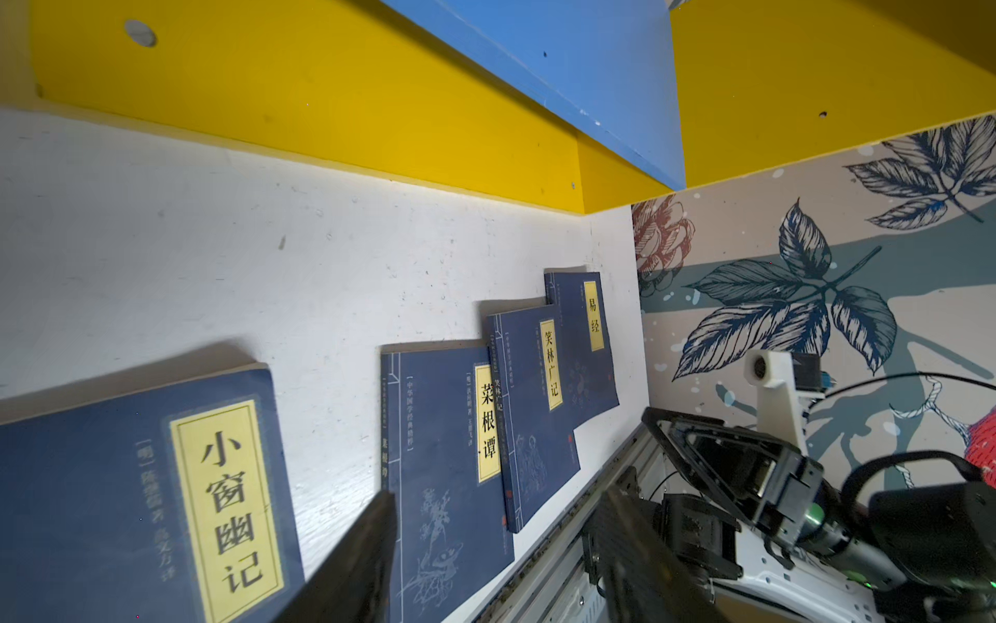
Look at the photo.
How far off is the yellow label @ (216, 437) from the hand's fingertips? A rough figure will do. ~14 cm.
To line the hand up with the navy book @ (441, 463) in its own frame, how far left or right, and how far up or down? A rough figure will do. Left by 4 cm and down by 13 cm.
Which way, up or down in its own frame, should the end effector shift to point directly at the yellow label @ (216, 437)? Down.
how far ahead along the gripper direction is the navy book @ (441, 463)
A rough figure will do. ~13 cm.
